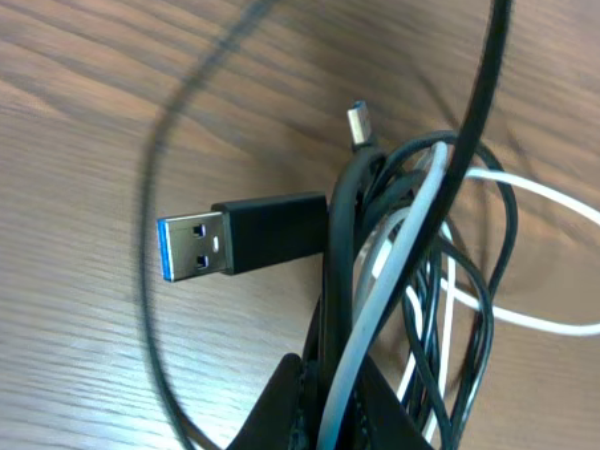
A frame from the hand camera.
Q1. Looking at this photo, what's the depth of the spot at column 129, row 16, in centimeters?
A1. 20.6 cm

Q2. Please tell me the depth of the spot at column 547, row 317 as seen from the camera. In centimeters, please.
A2. 22.2 cm

Q3. Find the real distance, not the image one, between the spot at column 547, row 317 and the spot at column 129, row 16. In centimeters, please.
A3. 25.9 cm

Q4. How much is the distance from the spot at column 292, row 268 to the spot at column 56, row 336, in centimeters?
A4. 10.6 cm

Q5. Say the depth of the spot at column 144, row 301. In centimeters, please.
A5. 19.7 cm

Q6. I want to know how far the spot at column 292, row 268 is from the camera. In centimeters, please.
A6. 20.6 cm

Q7. Which sits further from the lens, the spot at column 56, row 336 or the spot at column 564, row 242?
A7. the spot at column 564, row 242

